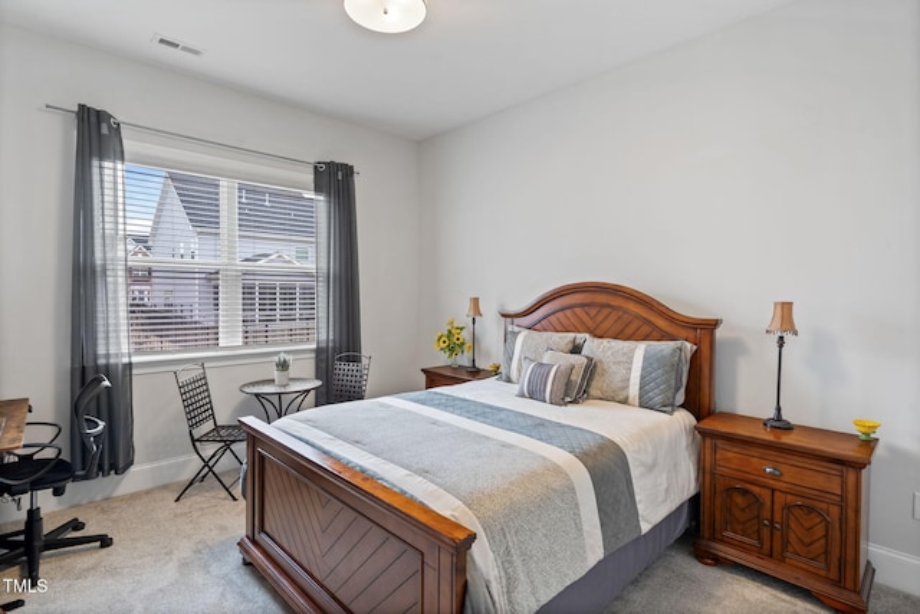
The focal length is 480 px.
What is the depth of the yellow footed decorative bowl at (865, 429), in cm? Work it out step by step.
Edge pixels: (853, 425), (881, 425)
Actual size ≈ 12.5 cm
Apparent size = 881 − 853 = 28 px
Distance = focal length × actual size ÷ apparent size = 480 × 12.5 ÷ 28 = 214.3 cm
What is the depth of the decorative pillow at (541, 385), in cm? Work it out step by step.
Edge pixels: (520, 376), (566, 386)
Actual size ≈ 27.2 cm
Apparent size = √((566 − 520)² + (386 − 376)²) = 47 px
Distance = focal length × actual size ÷ apparent size = 480 × 27.2 ÷ 47 = 277.8 cm
